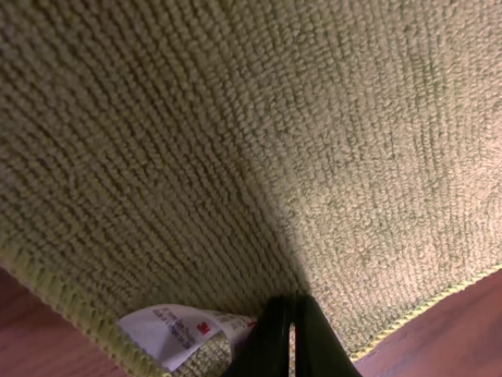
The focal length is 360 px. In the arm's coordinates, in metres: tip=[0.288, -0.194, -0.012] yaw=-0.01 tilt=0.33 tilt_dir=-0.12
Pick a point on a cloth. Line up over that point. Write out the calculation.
Cloth: pixel (222, 149)
Spot straight below the gripper: (282, 309)
Gap right in the picture ~ -0.012 m
Gap up in the picture ~ 0.049 m
Picture right, in the arm's axes = (cos(yaw), sin(yaw)) = (cos(-0.01), sin(-0.01)) = (1.000, -0.010)
Picture up, in the arm's axes = (-sin(yaw), cos(yaw)) = (0.010, 1.000)
Move = gap right * picture right + gap up * picture up = -0.012 * (1.000, -0.010) + 0.049 * (0.010, 1.000) = (-0.012, 0.049) m
Target = tip + move = (0.288, -0.194) + (-0.012, 0.049) = (0.276, -0.145) m
Length of the move = sqrt((-0.012)**2 + 0.049**2) = 0.050 m
Already lined up (within 0.02 m)? 0.050 >= 0.02, so no
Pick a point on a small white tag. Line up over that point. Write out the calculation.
Small white tag: pixel (169, 329)
Spot straight below the gripper: (282, 309)
Gap right in the picture ~ -0.029 m
Gap up in the picture ~ 0.004 m
Picture right, in the arm's axes = (cos(yaw), sin(yaw)) = (cos(-0.01), sin(-0.01)) = (1.000, -0.010)
Picture up, in the arm's axes = (-sin(yaw), cos(yaw)) = (0.010, 1.000)
Move = gap right * picture right + gap up * picture up = -0.029 * (1.000, -0.010) + 0.004 * (0.010, 1.000) = (-0.029, 0.004) m
Target = tip + move = (0.288, -0.194) + (-0.029, 0.004) = (0.259, -0.190) m
Length of the move = sqrt((-0.029)**2 + 0.004**2) = 0.029 m
Already lined up (within 0.02 m)? 0.029 >= 0.02, so no
